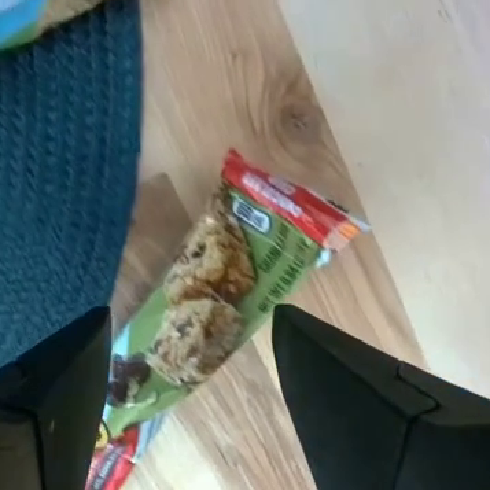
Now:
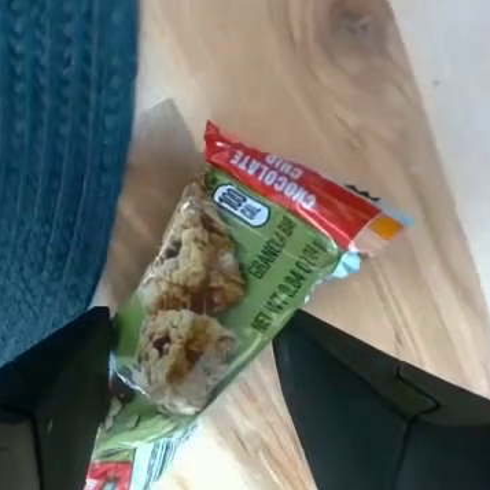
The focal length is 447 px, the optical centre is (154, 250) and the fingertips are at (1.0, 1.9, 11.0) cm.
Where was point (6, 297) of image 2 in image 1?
[29, 324]
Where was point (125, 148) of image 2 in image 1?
[130, 209]
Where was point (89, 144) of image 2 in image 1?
[102, 205]
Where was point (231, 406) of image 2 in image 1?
[212, 421]
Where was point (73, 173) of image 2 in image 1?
[89, 226]
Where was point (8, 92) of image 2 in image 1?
[42, 164]
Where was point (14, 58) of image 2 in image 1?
[48, 139]
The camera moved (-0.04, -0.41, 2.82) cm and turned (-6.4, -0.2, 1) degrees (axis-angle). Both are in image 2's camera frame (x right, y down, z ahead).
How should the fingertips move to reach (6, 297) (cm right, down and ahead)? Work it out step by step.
Match in image 1: (29, 324)
Lens distortion: small
Without the rotation = (29, 324) rotated by (6.4, 0.2, -1) degrees = (33, 275)
Disparity in x = 33 - 6 = 27 px
Pixels from centre = 33 - 154 = -121 px
Depth = (focal length * move right - pixels from centre * move ahead) / disparity = (447 * (-0.04) - (-121) * 2.82) / 27 = (-17.88 - (-341.22)) / 27 = 323.34 / 27 = 12.0 cm
Right of the camera = (x - centre x) * depth / focal length = (6 - 154) * 12.0 / 447 = -4.0 cm
Down from the camera = (y - centre y) * depth / focal length = (297 - 250) * 12.0 / 447 = 1.3 cm
From the fingertips = (right, down, depth) - fingertips = (-4.0, 1.3, 12.0) - (1.0, 1.9, 11.0) = (-5.0, -0.6, 1.0) cm
Would closing now pinch that exact spot? no
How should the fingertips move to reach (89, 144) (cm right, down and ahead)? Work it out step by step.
Match in image 1: (102, 205)
Lens distortion: small, but the point shifts too little to triangulate reliably
Depth by eye: about 9.7 cm
Right of the camera = (x - centre x) * depth / focal length = (89 - 154) * 9.7 / 447 = -1.4 cm
Down from the camera = (y - centre y) * depth / focal length = (144 - 250) * 9.7 / 447 = -2.3 cm
From the fingertips = (right, down, depth) - fingertips = (-1.4, -2.3, 9.7) - (1.0, 1.9, 11.0) = (-2.4, -4.2, -1.3) cm
Would closing now pinch that exact spot? no
